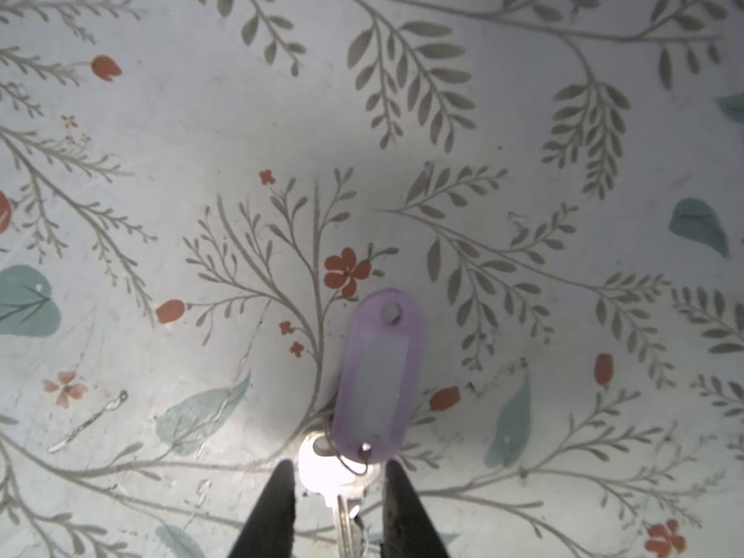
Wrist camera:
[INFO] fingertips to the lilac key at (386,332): right by 1 centimeter, up by 3 centimeters, forward by 3 centimeters
